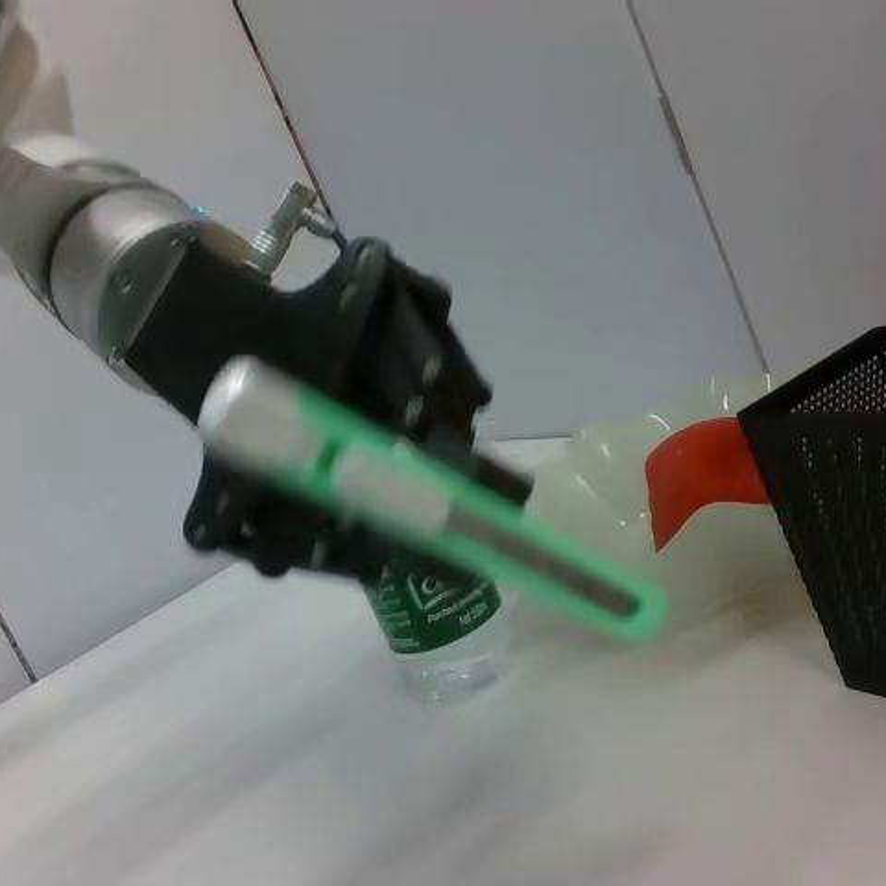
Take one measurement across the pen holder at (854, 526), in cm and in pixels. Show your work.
Actual size ~ 12.2 cm
Endpoints: (854, 342), (854, 687)
Size in pixels = 687 - 342 = 345 px
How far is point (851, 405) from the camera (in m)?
0.40
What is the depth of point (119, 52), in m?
0.92
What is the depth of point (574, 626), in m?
0.55
